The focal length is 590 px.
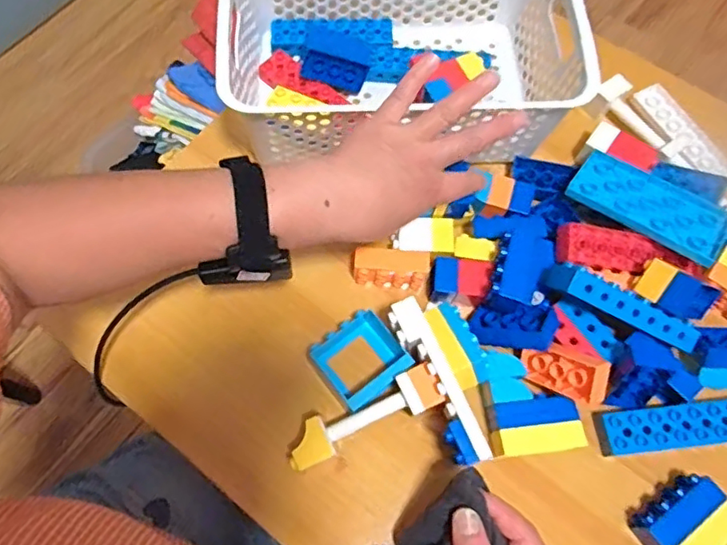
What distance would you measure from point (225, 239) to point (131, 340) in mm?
189

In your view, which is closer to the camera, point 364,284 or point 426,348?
point 426,348

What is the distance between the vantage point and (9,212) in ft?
1.073

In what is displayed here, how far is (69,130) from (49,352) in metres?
0.476

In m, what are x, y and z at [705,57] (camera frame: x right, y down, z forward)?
(0.762, -0.485, 1.357)

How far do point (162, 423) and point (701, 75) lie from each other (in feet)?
4.447

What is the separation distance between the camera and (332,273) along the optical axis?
52.8 centimetres

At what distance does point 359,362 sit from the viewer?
0.501 meters

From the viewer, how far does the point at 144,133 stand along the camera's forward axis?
2.735ft

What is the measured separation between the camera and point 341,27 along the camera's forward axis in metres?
0.615

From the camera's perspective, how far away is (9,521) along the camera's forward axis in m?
0.245

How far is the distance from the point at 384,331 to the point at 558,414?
0.150 m

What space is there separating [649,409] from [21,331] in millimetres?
969

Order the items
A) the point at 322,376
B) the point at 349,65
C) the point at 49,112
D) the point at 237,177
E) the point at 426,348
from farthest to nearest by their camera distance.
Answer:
the point at 49,112 > the point at 349,65 > the point at 322,376 > the point at 426,348 > the point at 237,177

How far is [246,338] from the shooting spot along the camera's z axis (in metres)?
0.515

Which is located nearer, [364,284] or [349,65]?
[364,284]

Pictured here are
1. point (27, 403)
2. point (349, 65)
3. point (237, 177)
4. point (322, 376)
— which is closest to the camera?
point (237, 177)

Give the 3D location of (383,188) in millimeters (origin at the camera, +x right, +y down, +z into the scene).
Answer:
(13, -60, 421)

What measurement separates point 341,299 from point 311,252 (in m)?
0.052

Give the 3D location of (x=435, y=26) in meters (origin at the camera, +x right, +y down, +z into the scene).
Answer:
(0.077, -0.268, 0.636)

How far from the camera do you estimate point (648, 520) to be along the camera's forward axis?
17.78 inches

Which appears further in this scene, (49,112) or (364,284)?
(49,112)

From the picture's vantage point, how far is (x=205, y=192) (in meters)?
0.369
